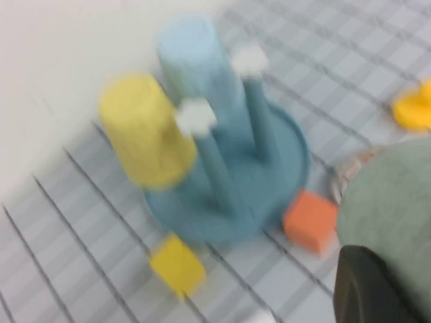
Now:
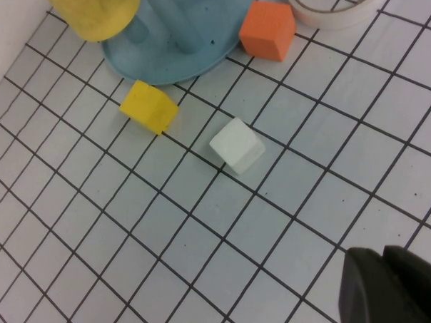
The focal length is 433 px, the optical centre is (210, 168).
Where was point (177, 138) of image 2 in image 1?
[201, 311]
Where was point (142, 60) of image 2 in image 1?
[180, 211]
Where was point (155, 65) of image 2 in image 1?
[192, 220]
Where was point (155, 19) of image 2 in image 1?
[201, 174]
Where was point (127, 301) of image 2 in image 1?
out of view
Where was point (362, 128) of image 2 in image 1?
out of view
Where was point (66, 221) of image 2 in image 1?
out of view
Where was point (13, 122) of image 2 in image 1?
[35, 238]
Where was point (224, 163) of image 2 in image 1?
out of view
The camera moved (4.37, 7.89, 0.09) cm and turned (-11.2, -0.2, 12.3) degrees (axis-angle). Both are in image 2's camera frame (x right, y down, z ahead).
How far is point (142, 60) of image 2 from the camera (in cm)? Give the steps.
Match in image 1: (180, 211)
Lens distortion: small
Corrected for the turn = (180, 211) rotated by (11.2, 0.2, -12.3) degrees = (182, 132)
Disparity in y = 132 − 60 = 72 px
Pixels from centre = 132 − 168 = -36 px
Depth = (focal length × move down − pixels from centre × move ahead) / disparity = (433 × 7.89 − (-36) × 0.09) / 72 = (3416.37 − (-3.24)) / 72 = 3419.61 / 72 = 47.5 cm
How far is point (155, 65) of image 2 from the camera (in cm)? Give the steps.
Match in image 1: (192, 220)
Lens distortion: small
Corrected for the turn = (192, 220) rotated by (11.2, 0.2, -12.3) degrees = (196, 138)
Disparity in y = 138 − 65 = 73 px
Pixels from centre = 138 − 168 = -30 px
Depth = (focal length × move down − pixels from centre × move ahead) / disparity = (433 × 7.89 − (-30) × 0.09) / 73 = (3416.37 − (-2.7)) / 73 = 3419.07 / 73 = 46.8 cm
